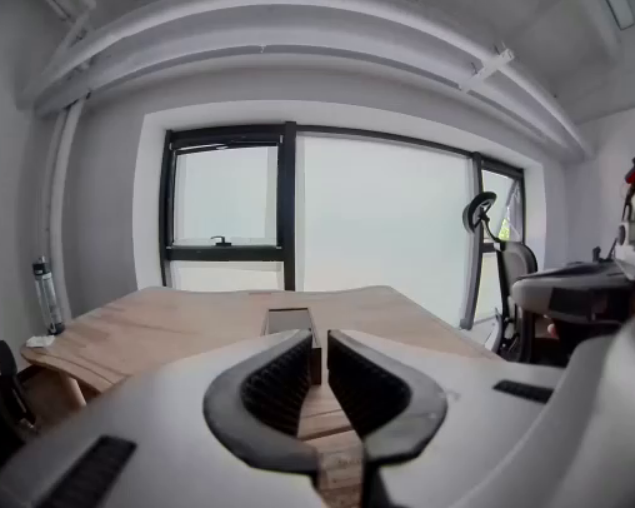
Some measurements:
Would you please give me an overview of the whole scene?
The view looks past a gripper with a light-coloured body over a wooden table that has a small box-like object on it. Behind the table are large, dark-framed windows set in a pale wall, with pipes running along the wall and ceiling. A clear bottle-like container stands at the left, and a dark office chair and some equipment are at the right.
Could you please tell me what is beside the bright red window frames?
The window frames are actually black, with pale walls beside them.
Which one is closer to the lens, the box at pixel (288,322) or pixel (288,188), in this image?
the box at pixel (288,322)
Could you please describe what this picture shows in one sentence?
A black-fingered gripper points toward a wooden table with a small box-like object on it, in a room with large windows.
